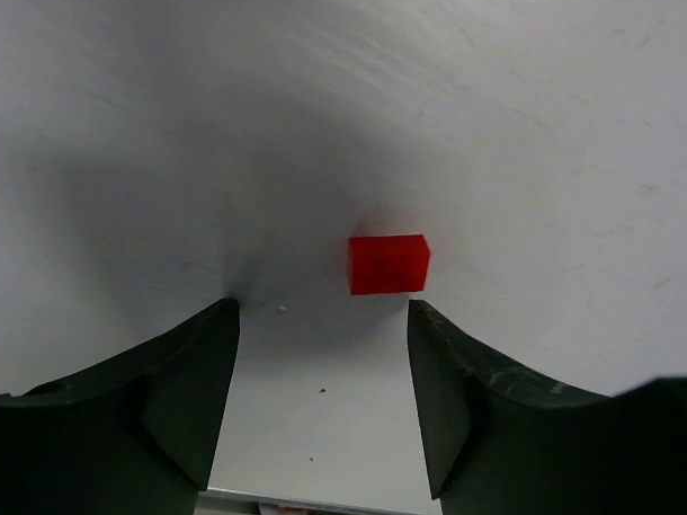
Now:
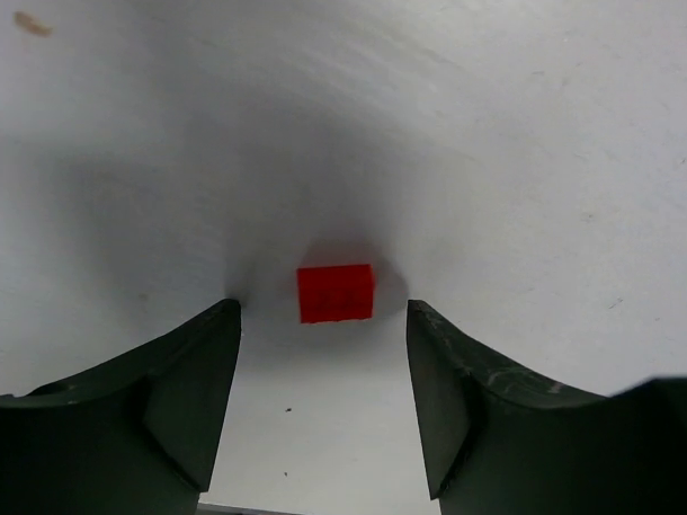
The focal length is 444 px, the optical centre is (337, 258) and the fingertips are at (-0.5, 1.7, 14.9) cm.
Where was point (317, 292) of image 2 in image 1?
[369, 262]
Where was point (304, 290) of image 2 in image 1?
[356, 260]
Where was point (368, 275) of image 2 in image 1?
[420, 246]
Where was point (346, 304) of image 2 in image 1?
[399, 275]
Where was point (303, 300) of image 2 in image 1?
[355, 271]
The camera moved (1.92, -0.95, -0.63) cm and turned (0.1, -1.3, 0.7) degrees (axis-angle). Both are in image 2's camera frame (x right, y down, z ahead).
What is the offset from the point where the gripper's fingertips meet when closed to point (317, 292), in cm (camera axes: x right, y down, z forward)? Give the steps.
Same point in image 1: (369, 262)
Lens distortion: small
With the camera's turn undone = (369, 262) rotated by (-0.1, 1.3, -0.7) degrees = (379, 262)
Parallax in x = 379 - 317 = 62 px
Pixels from centre = 379 - 337 = 42 px
Depth = (focal length * move right - pixels from centre * move ahead) / parallax = (444 * 1.92 - 42 * (-0.63)) / 62 = (852.48 - (-26.46)) / 62 = 878.94 / 62 = 14.2 cm
Right of the camera = (x - centre x) * depth / focal length = (317 - 337) * 14.2 / 444 = -0.6 cm
Down from the camera = (y - centre y) * depth / focal length = (292 - 258) * 14.2 / 444 = 1.1 cm
Offset = (right, down, depth) - fingertips = (-0.6, 1.1, 14.2) - (-0.5, 1.7, 14.9) = (-0.1, -0.6, -0.7) cm
Is that point where the fingertips would close? yes
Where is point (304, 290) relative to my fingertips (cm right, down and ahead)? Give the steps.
Same point in image 1: (356, 260)
Lens distortion: small
With the camera's turn undone = (356, 260) rotated by (-0.1, 1.3, -0.7) degrees = (366, 260)
Parallax in x = 366 - 304 = 62 px
Pixels from centre = 366 - 337 = 29 px
Depth = (focal length * move right - pixels from centre * move ahead) / parallax = (444 * 1.92 - 29 * (-0.63)) / 62 = (852.48 - (-18.27)) / 62 = 870.75 / 62 = 14.0 cm
Right of the camera = (x - centre x) * depth / focal length = (304 - 337) * 14.0 / 444 = -1.0 cm
Down from the camera = (y - centre y) * depth / focal length = (290 - 258) * 14.0 / 444 = 1.0 cm
Offset = (right, down, depth) - fingertips = (-1.0, 1.0, 14.0) - (-0.5, 1.7, 14.9) = (-0.5, -0.7, -0.9) cm
Is that point where the fingertips would close? maybe
